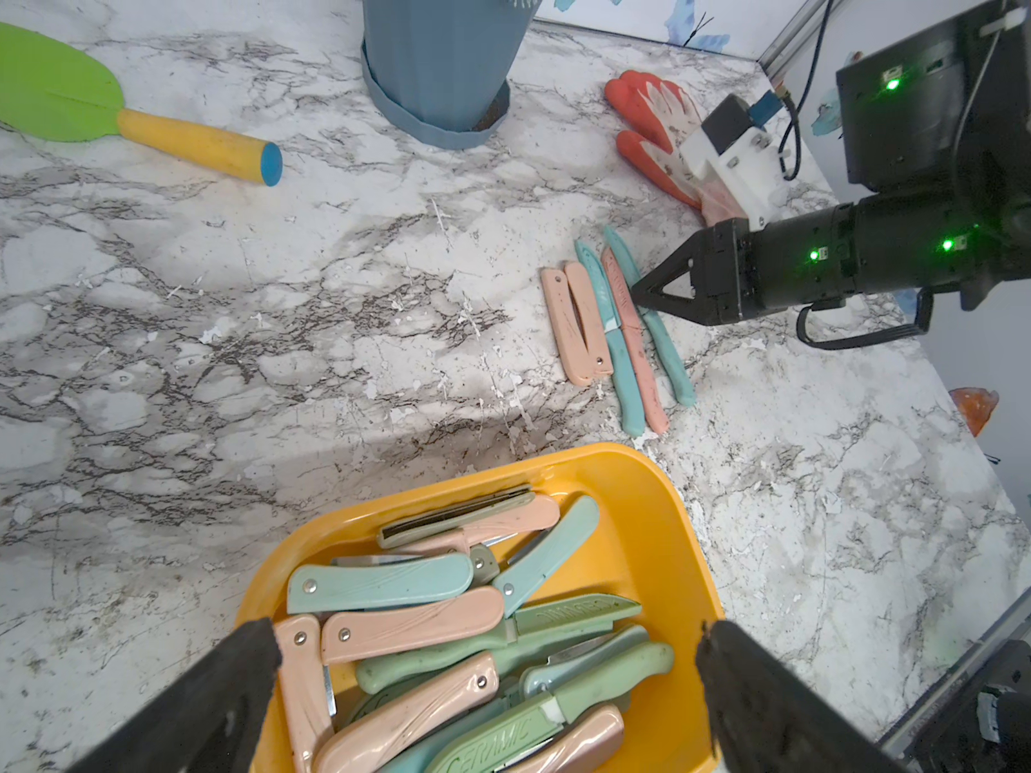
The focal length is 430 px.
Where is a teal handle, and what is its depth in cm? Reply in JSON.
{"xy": [325, 589], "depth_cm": 22.0}
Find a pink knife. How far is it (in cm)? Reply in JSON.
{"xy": [630, 323], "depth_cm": 38.1}
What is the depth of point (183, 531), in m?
0.233
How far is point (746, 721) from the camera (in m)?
0.077
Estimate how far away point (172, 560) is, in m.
0.227
